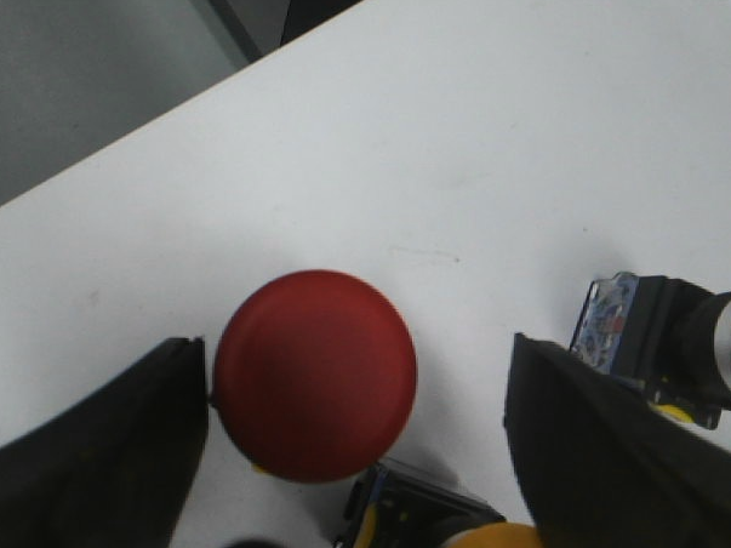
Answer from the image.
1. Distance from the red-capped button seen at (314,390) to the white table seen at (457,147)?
~120 mm
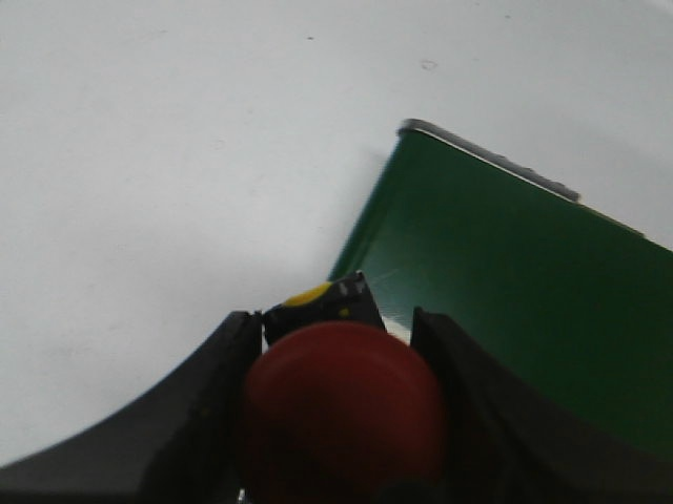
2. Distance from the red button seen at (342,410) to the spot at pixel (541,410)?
~33 mm
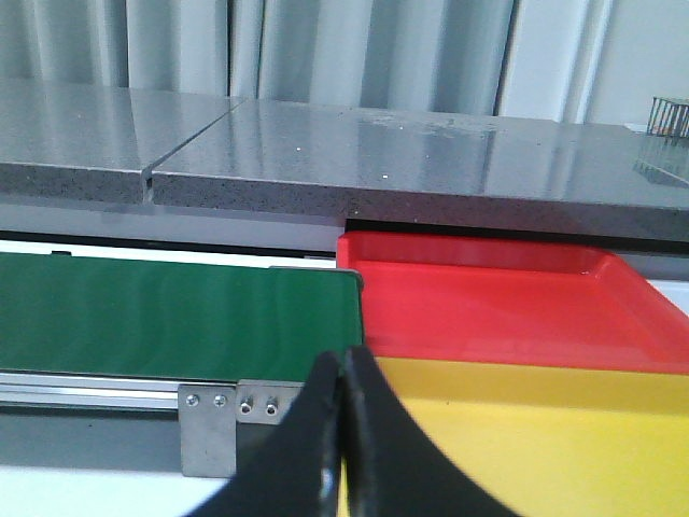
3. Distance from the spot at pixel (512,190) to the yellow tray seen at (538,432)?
~316 mm
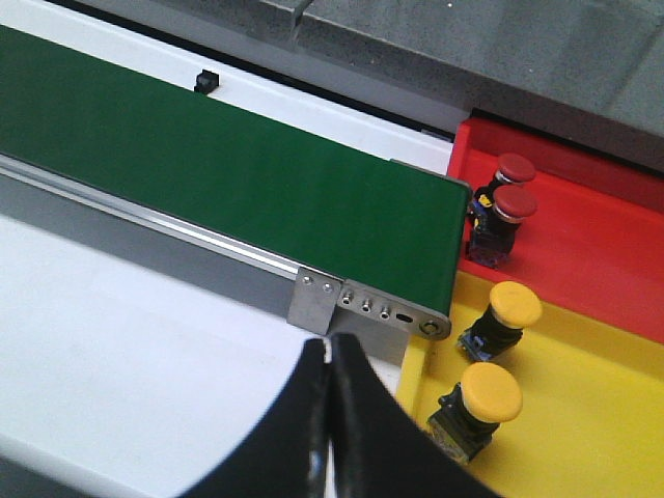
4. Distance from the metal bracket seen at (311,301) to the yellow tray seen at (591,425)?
~233 mm
